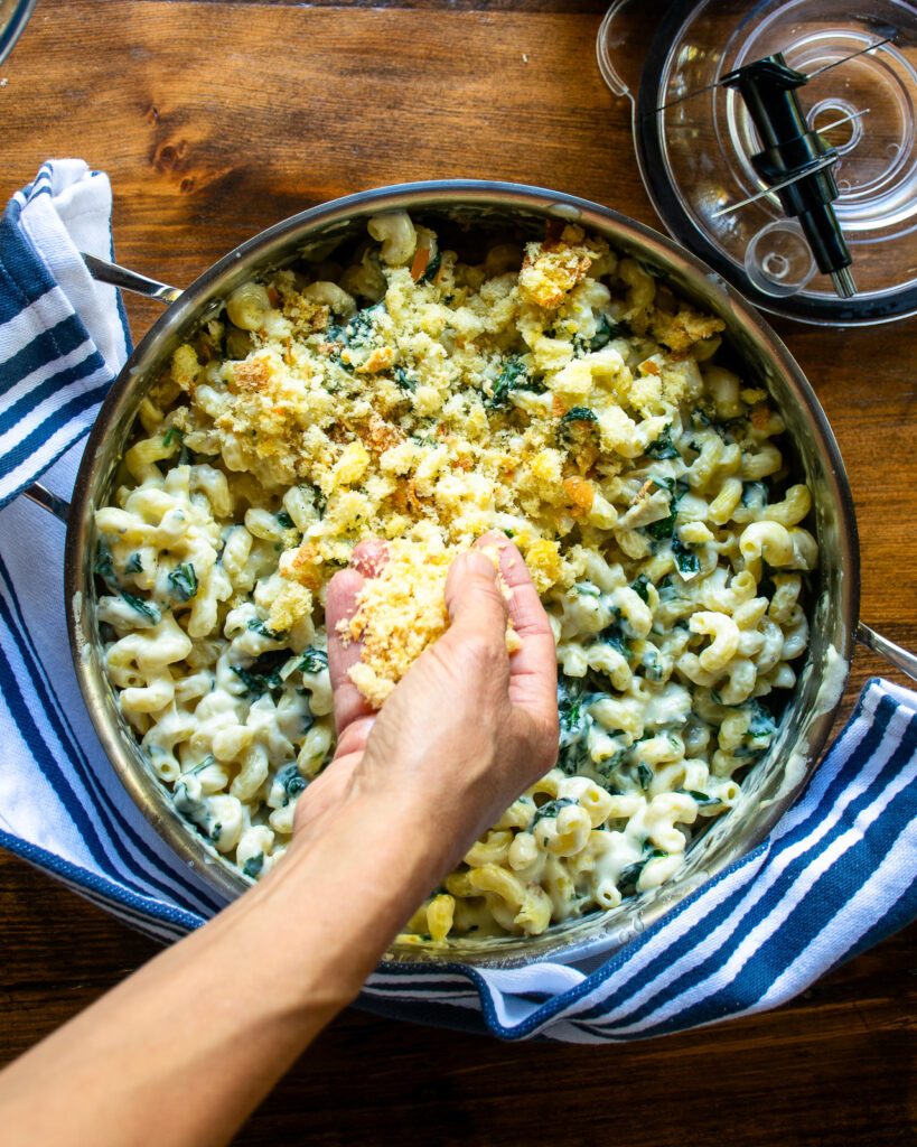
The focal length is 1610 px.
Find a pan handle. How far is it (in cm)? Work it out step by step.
Pixel: (124, 283)
Edge pixels: (46, 509), (133, 272)
Size in the image = √((133 - 46)² + (509 - 272)²) = 252 px
Real size ≈ 9.5 cm
Distance from the camera = focal length · real size / size in the image = 1610 · 9.5 / 252 = 60.7 cm
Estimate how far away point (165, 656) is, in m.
0.604
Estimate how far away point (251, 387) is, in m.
0.602
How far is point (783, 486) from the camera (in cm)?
64.9
